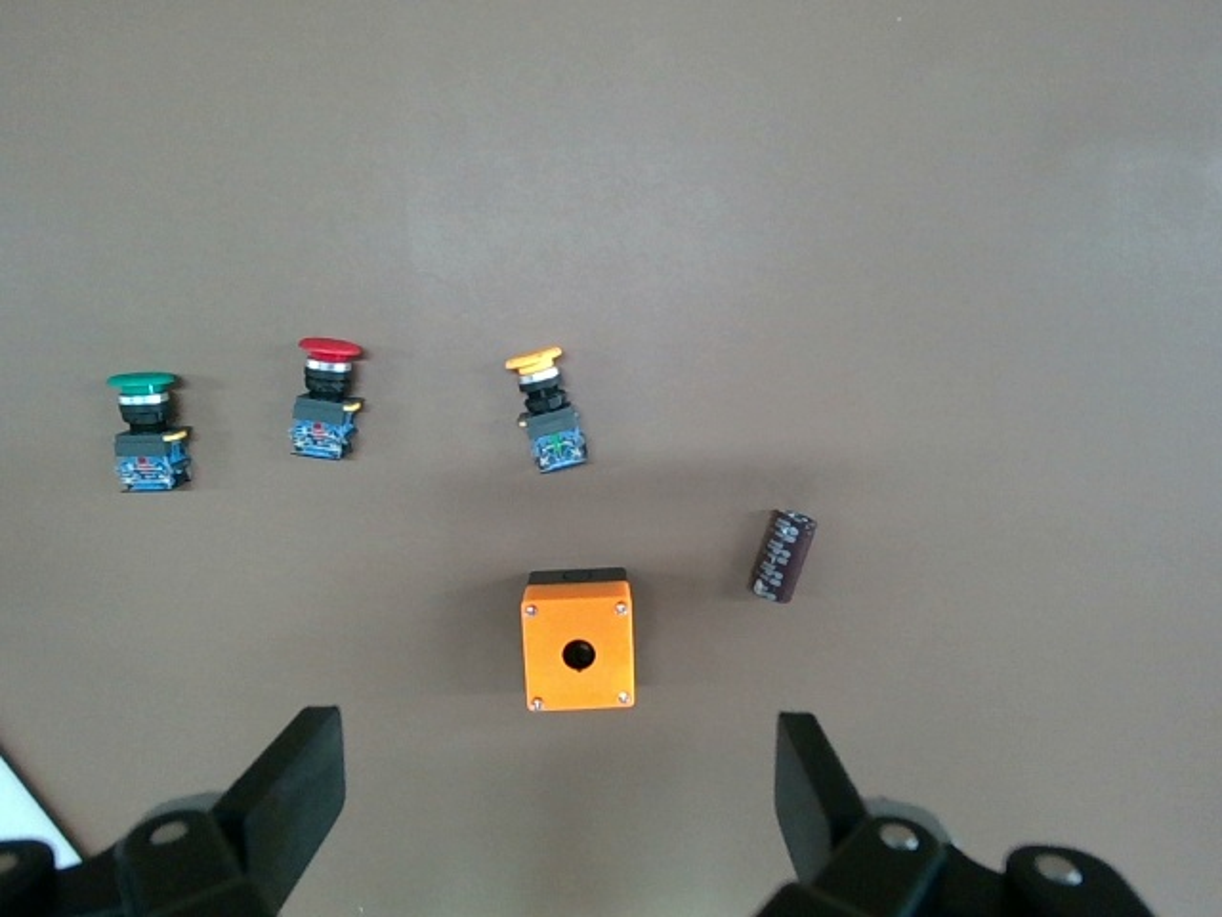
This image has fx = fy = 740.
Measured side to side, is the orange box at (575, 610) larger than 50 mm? Yes
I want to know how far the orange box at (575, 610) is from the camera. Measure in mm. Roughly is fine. 485 mm
